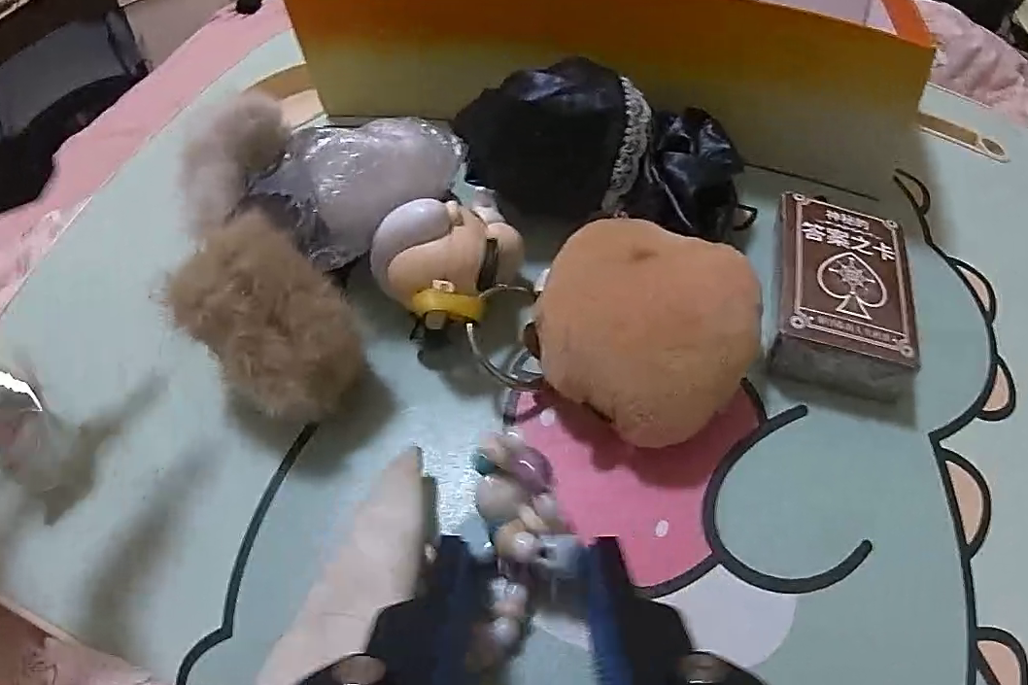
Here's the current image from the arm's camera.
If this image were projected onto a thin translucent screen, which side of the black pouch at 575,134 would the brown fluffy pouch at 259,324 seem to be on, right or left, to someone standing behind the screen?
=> right
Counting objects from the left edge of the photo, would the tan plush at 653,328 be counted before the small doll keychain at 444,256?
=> no
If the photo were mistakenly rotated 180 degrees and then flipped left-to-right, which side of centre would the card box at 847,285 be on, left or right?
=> right
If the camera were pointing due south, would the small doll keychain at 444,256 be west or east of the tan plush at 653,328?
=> east
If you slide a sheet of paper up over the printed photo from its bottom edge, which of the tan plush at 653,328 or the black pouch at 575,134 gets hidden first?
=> the tan plush
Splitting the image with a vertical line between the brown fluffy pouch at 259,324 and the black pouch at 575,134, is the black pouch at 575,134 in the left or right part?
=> right
